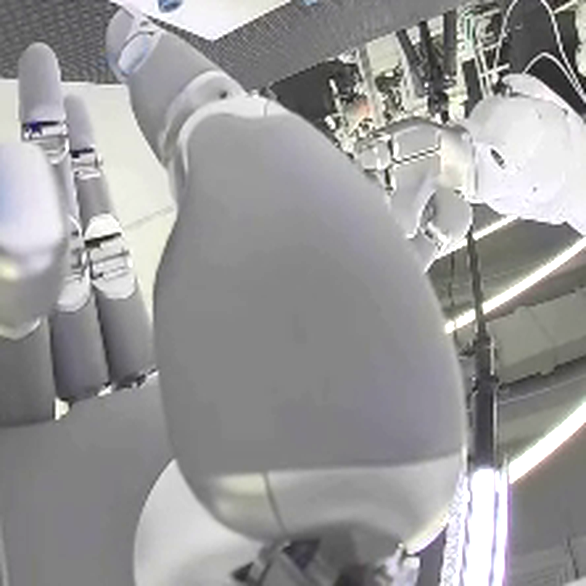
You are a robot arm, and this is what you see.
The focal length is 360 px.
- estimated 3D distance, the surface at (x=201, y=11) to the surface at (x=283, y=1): 0.087 m
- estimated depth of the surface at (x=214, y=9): 0.253 m
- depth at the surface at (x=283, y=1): 0.288 m
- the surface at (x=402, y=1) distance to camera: 0.423 m
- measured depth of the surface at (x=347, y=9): 0.387 m
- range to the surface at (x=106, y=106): 0.981 m
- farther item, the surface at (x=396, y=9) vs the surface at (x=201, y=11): the surface at (x=396, y=9)
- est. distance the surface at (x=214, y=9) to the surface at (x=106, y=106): 0.953 m
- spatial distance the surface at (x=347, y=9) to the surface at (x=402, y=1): 0.102 m
